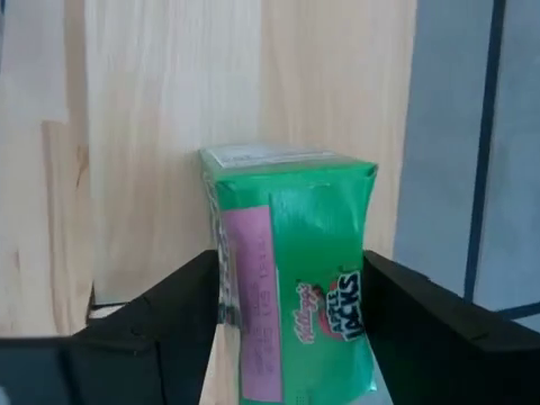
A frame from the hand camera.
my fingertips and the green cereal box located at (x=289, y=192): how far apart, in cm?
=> 3.2 centimeters
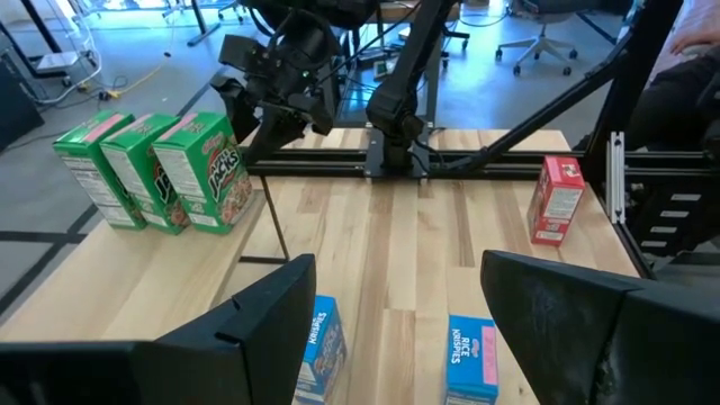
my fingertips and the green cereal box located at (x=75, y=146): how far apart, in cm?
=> 39.8 centimeters
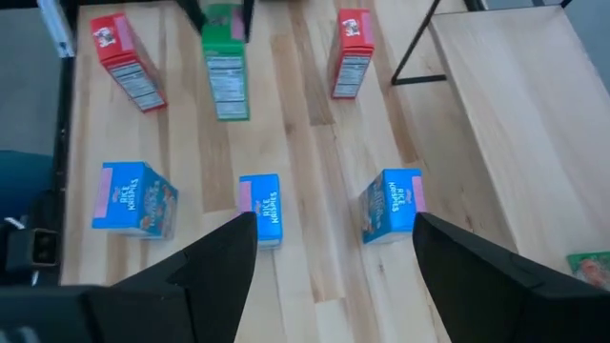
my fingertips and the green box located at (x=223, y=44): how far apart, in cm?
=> 26.4 centimeters
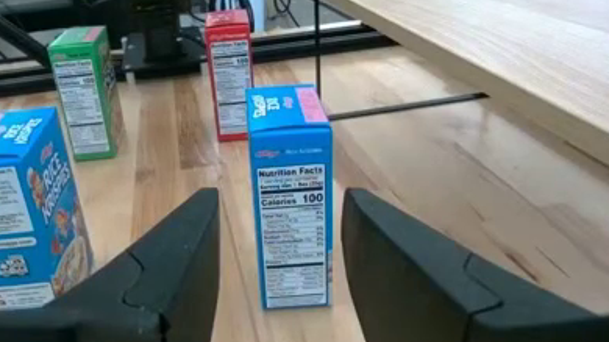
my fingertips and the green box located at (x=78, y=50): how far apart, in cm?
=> 40.8 centimeters
